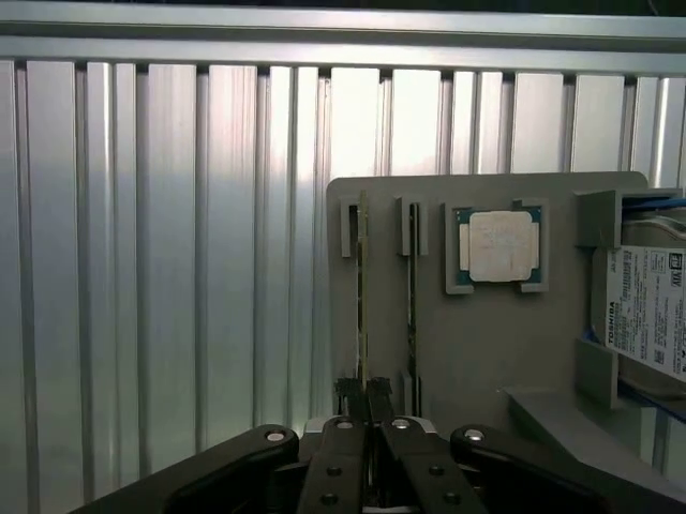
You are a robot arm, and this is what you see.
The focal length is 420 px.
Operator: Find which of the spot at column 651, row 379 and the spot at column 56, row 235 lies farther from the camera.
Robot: The spot at column 56, row 235, it's more distant.
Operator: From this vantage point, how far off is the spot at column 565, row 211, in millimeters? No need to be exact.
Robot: 270 mm from the camera.
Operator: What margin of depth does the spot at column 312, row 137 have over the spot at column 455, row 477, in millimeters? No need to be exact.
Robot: Roughly 196 mm.
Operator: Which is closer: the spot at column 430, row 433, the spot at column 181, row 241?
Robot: the spot at column 430, row 433
